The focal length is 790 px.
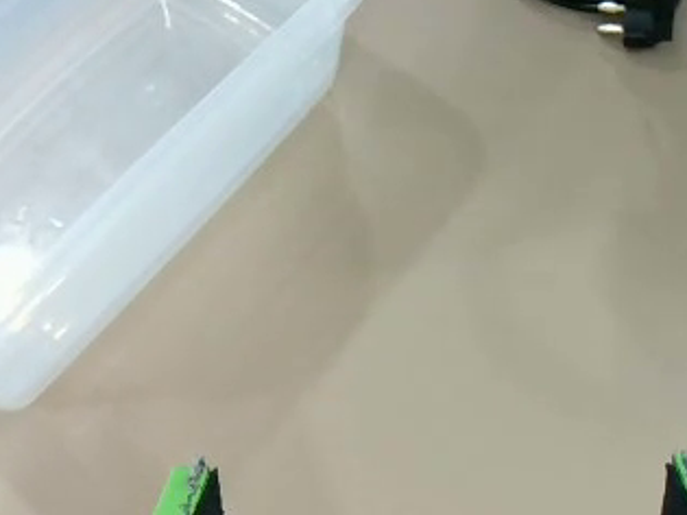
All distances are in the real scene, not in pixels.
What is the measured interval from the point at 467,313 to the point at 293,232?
11.0cm

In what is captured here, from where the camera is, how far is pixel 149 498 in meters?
0.395

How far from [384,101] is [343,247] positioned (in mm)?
105

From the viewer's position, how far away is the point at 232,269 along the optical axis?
1.467ft

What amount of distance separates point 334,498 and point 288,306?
10.9cm

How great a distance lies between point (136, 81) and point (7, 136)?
91 millimetres

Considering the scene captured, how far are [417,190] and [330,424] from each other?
0.147 metres

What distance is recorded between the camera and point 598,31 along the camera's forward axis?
0.515 m

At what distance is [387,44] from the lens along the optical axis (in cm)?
51.1

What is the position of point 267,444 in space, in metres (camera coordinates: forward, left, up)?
(0.406, 0.041, -0.097)

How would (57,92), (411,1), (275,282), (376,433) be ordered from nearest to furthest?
(376,433), (275,282), (57,92), (411,1)

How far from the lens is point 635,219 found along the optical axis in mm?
454

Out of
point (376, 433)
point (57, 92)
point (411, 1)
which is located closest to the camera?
point (376, 433)

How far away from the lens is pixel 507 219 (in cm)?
45.6

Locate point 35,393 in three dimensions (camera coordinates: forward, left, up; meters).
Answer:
(0.410, 0.171, -0.074)

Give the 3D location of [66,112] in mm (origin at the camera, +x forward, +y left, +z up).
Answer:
(482, 179, 92)

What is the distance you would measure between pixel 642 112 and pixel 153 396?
1.150 feet

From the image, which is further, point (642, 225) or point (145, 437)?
point (642, 225)

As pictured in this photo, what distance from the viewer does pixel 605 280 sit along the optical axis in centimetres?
43.9

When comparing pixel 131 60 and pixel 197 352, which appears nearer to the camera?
pixel 197 352

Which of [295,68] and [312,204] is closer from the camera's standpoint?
[295,68]

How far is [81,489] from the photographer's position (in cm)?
39.7

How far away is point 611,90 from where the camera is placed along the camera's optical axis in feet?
1.622
